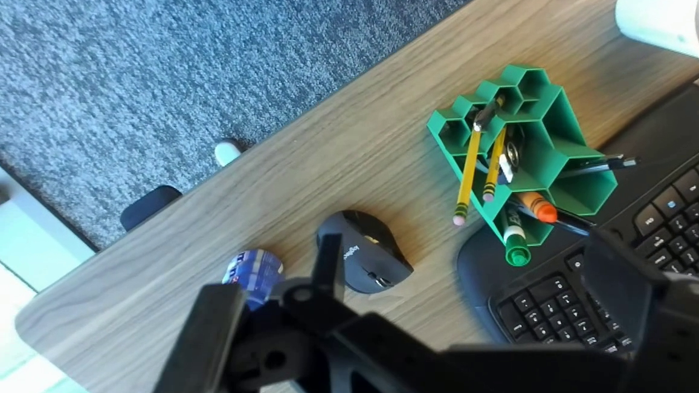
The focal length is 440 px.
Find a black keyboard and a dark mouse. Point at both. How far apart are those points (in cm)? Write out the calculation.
Black keyboard: pixel (689, 207), depth ≈ 42.6 cm
Dark mouse: pixel (377, 268), depth ≈ 43.1 cm
Offset across the image ≈ 30.5 cm
Depth offset = 43.1 - 42.6 = 0.5 cm
Distance = √(offset across the image² + depth offset²) = √(30.5² + 0.5²) = 30.5 cm
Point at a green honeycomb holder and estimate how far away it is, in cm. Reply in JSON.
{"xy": [535, 109], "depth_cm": 37.0}
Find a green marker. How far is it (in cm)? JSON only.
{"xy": [516, 250], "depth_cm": 34.6}
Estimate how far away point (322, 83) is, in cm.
112.5
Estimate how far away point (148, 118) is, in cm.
111.7
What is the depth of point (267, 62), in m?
1.094
